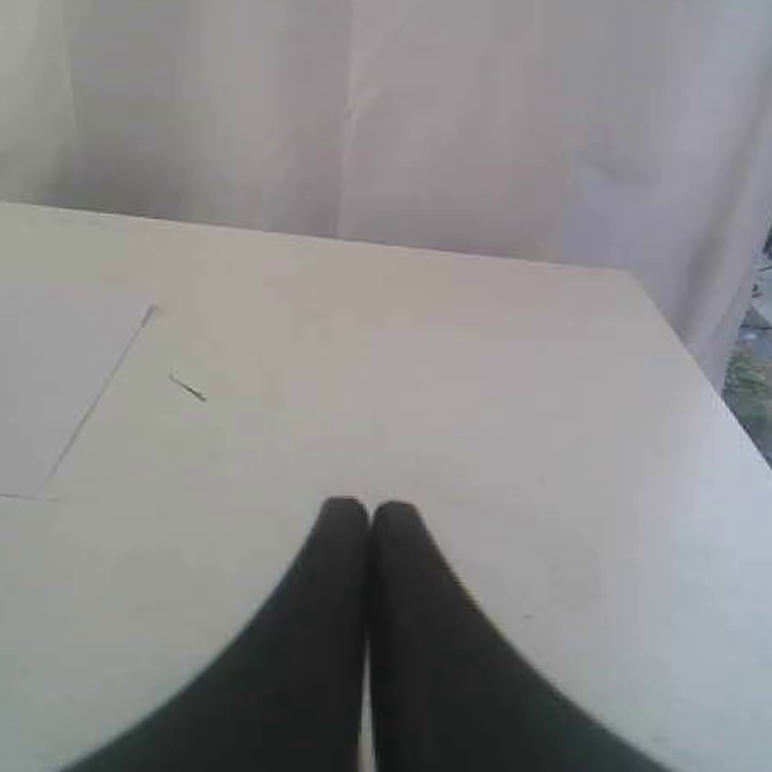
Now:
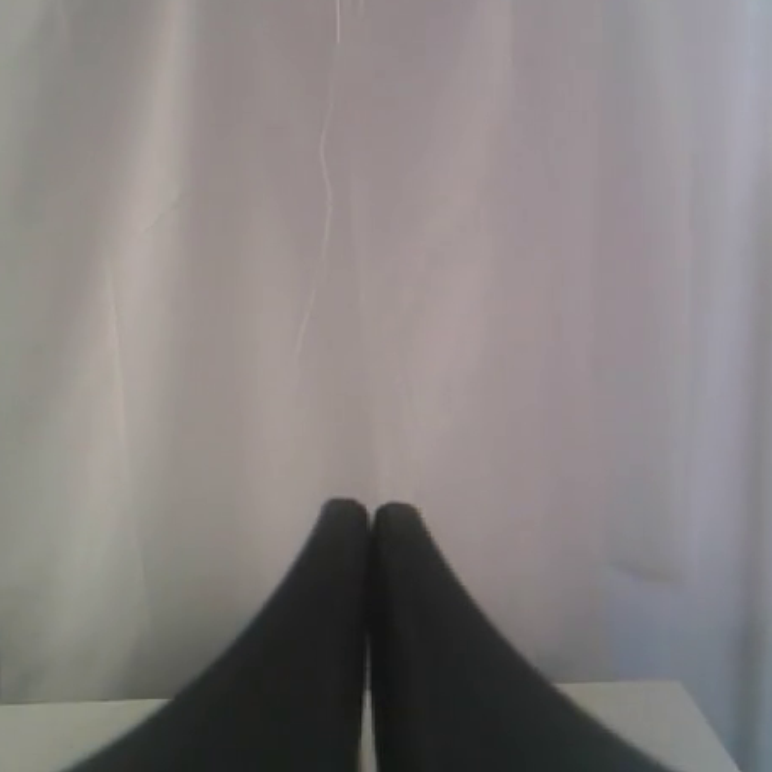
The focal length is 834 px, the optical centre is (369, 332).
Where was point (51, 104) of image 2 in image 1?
out of view
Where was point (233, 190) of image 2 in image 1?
out of view
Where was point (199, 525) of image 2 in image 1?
[138, 32]
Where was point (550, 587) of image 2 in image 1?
[518, 172]
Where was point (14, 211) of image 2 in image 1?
out of view
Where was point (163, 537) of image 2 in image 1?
[95, 39]
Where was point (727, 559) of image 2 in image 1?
[710, 169]
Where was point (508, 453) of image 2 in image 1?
[508, 5]
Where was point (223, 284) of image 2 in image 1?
out of view
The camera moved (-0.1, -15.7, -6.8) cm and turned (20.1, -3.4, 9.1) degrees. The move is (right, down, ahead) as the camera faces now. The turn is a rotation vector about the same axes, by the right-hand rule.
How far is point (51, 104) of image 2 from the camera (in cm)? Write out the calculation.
Match in image 1: out of view, so can't triangulate
Depth ≈ 78.8 cm
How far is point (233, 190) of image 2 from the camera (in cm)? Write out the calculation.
Match in image 1: out of view, so can't triangulate
Depth ≈ 79.5 cm
